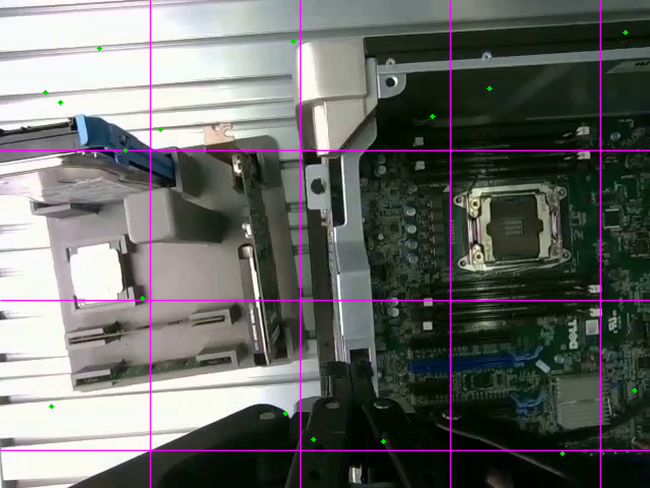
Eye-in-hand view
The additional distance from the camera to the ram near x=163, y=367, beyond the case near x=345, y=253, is fourteen centimetres.
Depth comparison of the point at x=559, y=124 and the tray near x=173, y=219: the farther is the point at x=559, y=124.
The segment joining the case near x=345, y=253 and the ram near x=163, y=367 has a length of twenty-three centimetres.
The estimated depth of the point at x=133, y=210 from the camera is twenty-three centimetres.
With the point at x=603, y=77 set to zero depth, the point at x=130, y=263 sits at eleven centimetres.
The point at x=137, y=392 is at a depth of thirty-seven centimetres.
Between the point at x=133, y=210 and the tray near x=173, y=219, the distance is two centimetres.
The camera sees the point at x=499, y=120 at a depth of thirty-five centimetres.
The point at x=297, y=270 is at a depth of thirty-eight centimetres.
